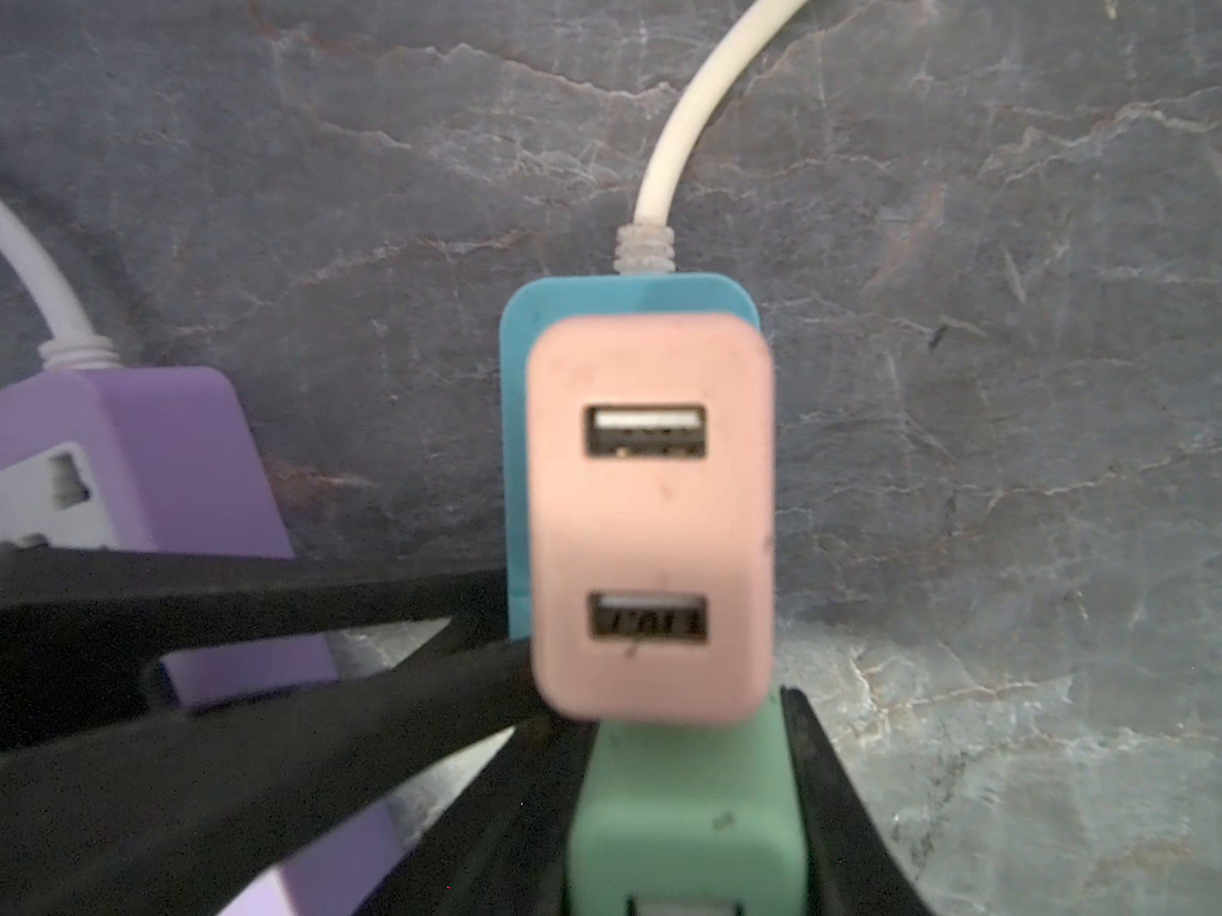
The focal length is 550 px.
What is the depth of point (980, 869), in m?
0.131
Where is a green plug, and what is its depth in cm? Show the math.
Location: (683, 811)
Opposite edges: (578, 801), (800, 801)
Apparent size = 800 - 578 = 222 px
Physical size ≈ 2.5 cm
Depth = focal length × physical size / apparent size = 550 × 2.5 / 222 = 6.2 cm
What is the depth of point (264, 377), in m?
0.140
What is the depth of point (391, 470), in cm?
13.8
